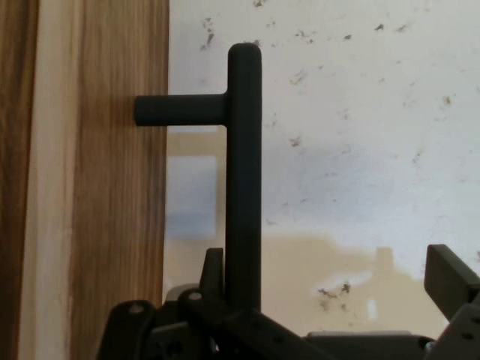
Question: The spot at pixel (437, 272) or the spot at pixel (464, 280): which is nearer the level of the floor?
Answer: The spot at pixel (437, 272) is lower.

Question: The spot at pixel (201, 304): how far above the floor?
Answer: It's 5.2 inches up.

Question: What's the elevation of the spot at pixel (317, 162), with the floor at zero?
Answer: It's 0.0 inches up.

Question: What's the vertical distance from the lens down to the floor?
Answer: The camera is at 10.1 inches.

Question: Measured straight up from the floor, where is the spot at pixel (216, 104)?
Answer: It's 2.8 inches up.

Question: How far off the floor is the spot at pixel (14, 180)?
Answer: Its height is 5.2 inches.

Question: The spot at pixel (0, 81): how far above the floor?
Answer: Its height is 5.4 inches.

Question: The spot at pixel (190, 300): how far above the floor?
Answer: It's 5.2 inches up.

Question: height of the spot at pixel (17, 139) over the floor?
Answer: Its height is 5.2 inches.

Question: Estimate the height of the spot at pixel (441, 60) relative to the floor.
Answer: Its height is 0.0 inches.

